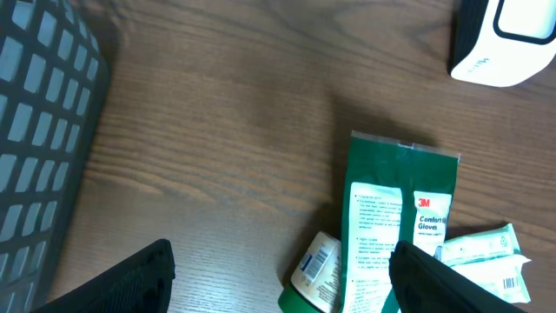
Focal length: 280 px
[request] Give the lateral move that would center the gripper on the barcode @ (317,262). (in cm) Return JSON. Use signs: + is right.
[reply] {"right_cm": 3.5}
[request] In 3D, how far are the fingertips from the teal packet @ (400,175), in cm? Return JSON.
[reply] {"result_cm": 20.3}
[request] Say whether I should move up or down, in my camera's view, to point at the barcode @ (317,262). Return JSON.
[reply] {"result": "down"}
